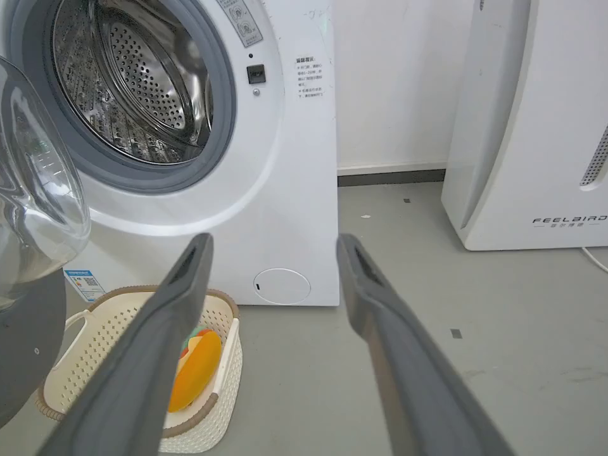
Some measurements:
**Give me the depth of the point at [551, 160].**
592mm

**How far away does the point at [595, 239] sit from the point where this was shot?**
712mm

**Give me the range from the camera to the point at [571, 115].**
537mm

**Estimate the camera's range to the point at [452, 282].**
710mm

**Depth-wise, the point at [358, 315] or the point at [285, 241]: which comes first?**
The point at [358, 315]

**Kindly provide the distance between the point at [452, 282] and the point at [285, 241].**
403mm

**Estimate depth: the point at [423, 261].**
765mm

